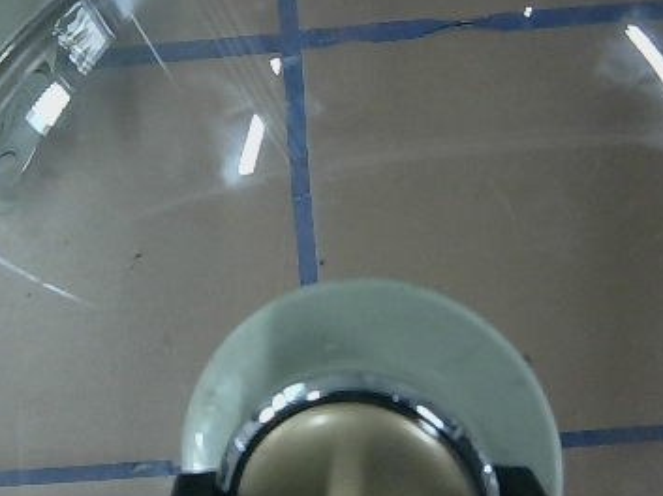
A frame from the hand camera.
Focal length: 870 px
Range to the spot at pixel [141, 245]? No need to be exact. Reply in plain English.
That's 46 cm.
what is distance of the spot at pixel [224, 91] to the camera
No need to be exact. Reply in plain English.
About 44 cm from the camera.
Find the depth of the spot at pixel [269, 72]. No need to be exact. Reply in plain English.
Depth: 45 cm.
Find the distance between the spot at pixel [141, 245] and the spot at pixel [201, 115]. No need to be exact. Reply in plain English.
It comes to 8 cm.
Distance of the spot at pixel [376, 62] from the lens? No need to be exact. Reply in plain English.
Maybe 45 cm.
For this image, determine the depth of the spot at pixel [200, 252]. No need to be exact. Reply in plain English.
I'd say 47 cm.
